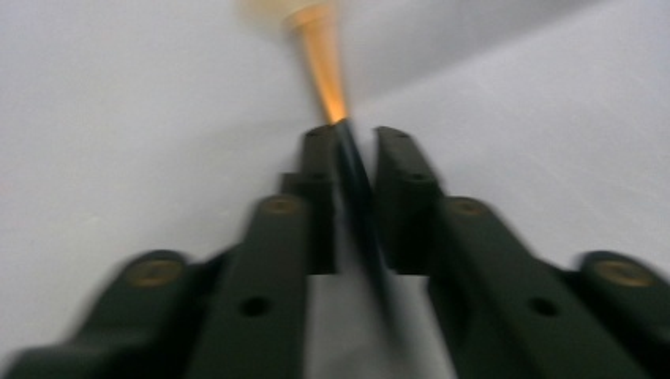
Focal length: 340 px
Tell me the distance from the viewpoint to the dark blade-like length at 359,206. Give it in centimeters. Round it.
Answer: The dark blade-like length at 359,206 sits about 10 centimeters away.
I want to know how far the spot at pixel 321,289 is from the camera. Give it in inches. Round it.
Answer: The depth is 4 inches.
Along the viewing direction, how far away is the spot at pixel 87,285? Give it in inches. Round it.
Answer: That's 4 inches.
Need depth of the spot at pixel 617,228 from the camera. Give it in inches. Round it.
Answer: The depth is 4 inches.
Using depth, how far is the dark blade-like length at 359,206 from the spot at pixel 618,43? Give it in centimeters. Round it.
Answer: It comes to 10 centimeters.
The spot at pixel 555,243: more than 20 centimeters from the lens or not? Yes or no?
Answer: No
